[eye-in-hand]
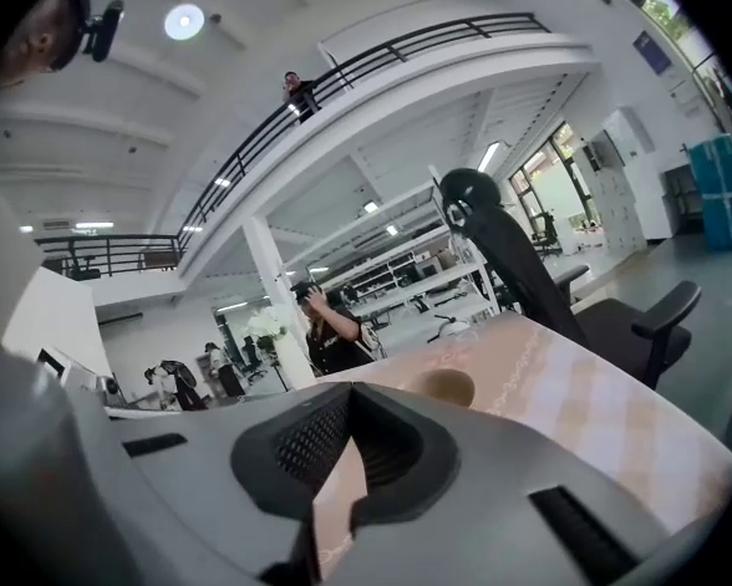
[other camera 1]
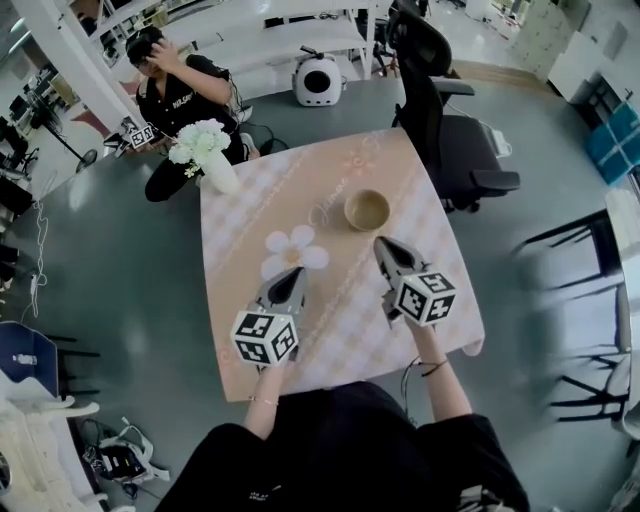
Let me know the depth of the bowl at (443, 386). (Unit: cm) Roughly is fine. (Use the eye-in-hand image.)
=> Approximately 23 cm.
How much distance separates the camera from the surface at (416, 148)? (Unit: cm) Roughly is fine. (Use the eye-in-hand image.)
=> Approximately 249 cm.
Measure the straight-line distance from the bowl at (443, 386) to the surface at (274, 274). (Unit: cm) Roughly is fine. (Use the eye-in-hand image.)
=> Approximately 222 cm.
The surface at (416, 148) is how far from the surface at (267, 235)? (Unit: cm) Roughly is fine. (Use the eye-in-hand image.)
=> Approximately 260 cm.
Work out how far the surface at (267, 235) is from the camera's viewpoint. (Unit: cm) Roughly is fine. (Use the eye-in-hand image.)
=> Approximately 217 cm.
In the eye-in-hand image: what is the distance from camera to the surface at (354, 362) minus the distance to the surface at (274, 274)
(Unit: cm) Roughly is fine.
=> Approximately -96 cm.
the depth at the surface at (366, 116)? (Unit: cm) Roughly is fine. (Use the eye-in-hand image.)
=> Approximately 144 cm.
